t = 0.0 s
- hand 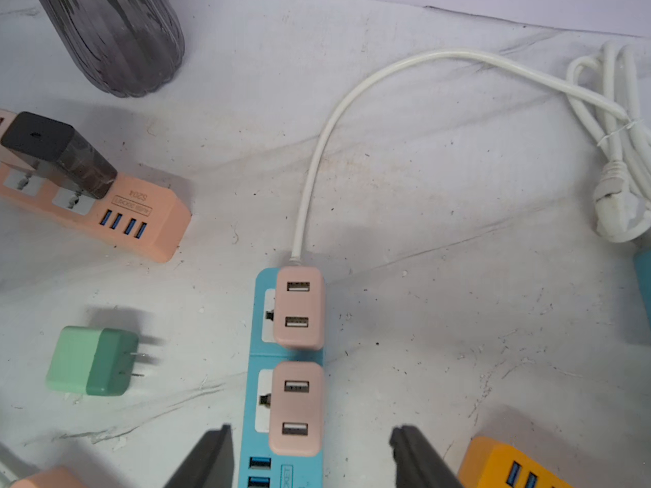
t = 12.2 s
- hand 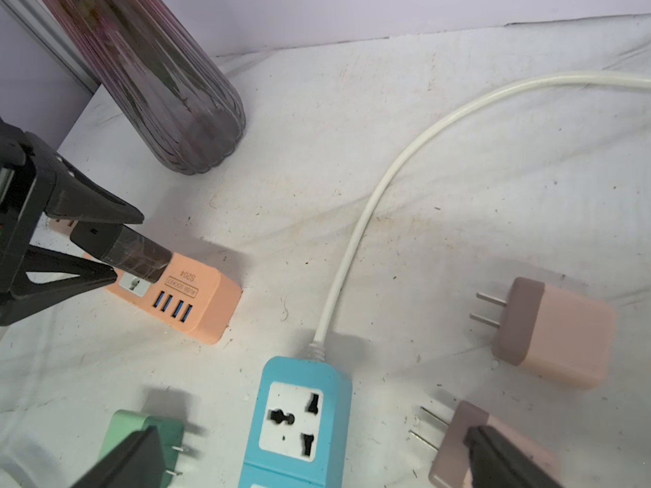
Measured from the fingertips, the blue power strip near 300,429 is 10.1 cm away.
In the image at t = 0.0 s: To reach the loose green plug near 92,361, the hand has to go left.
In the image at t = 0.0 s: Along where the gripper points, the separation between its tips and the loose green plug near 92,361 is 11.2 cm.
